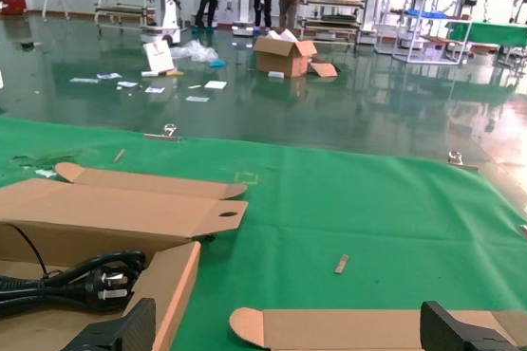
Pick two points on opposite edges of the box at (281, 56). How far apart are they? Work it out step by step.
Physical size ~ 58.1 cm
Opposite edges: (256, 54), (307, 59)
Size in pixels = sqrt((307 - 256)**2 + (59 - 54)**2) = 51 px
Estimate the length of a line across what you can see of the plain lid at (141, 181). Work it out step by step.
Physical size ~ 29.7 cm
Opposite edges: (56, 171), (241, 193)
Size in pixels = sqrt((241 - 56)**2 + (193 - 171)**2) = 186 px
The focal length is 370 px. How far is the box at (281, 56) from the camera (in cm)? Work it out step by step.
Depth = focal length * physical size / size in pixels = 370 * 58.1 / 51 = 421.5 cm
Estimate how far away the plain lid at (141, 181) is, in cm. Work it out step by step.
Depth = focal length * physical size / size in pixels = 370 * 29.7 / 186 = 59.1 cm
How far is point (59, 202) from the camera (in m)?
0.459
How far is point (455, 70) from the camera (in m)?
4.718
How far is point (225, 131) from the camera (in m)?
2.757
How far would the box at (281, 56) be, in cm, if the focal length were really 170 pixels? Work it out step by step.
Depth = focal length * physical size / size in pixels = 170 * 58.1 / 51 = 193.7 cm
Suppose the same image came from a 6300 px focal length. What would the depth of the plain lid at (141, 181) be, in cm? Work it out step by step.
Depth = focal length * physical size / size in pixels = 6300 * 29.7 / 186 = 1006.0 cm
